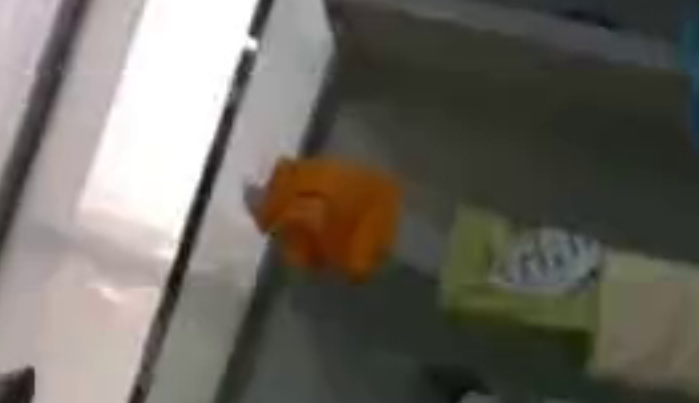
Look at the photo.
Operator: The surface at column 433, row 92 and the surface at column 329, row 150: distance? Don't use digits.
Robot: Twenty-one centimetres.
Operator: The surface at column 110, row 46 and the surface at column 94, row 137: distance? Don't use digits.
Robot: Twenty-two centimetres.
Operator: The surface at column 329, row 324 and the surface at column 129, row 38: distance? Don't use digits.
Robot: Eighty-five centimetres.
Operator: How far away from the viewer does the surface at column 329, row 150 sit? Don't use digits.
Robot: One hundred sixty-five centimetres.
